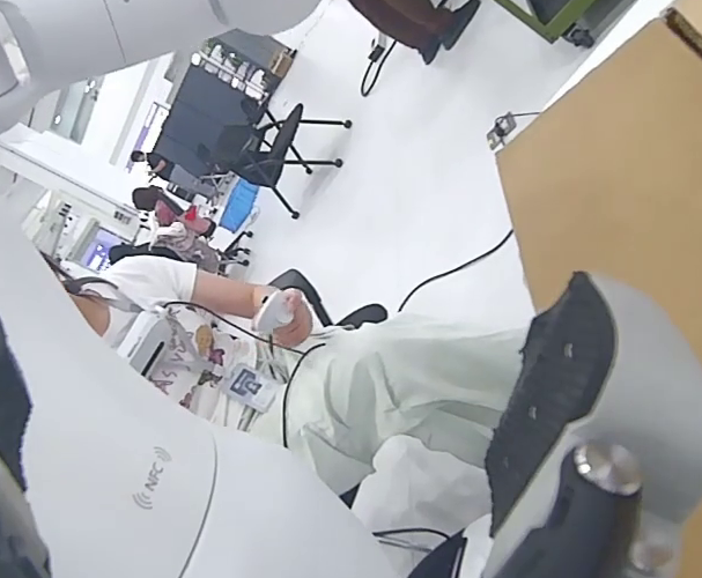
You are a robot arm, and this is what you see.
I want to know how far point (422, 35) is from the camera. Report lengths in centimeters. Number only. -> 300.5
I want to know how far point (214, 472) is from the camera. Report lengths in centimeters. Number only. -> 33.5
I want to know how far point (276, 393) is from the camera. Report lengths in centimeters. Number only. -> 105.9
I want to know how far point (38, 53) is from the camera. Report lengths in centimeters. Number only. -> 38.9
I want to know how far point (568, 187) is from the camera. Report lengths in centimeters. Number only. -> 31.1
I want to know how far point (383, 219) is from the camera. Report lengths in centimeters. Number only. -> 266.9
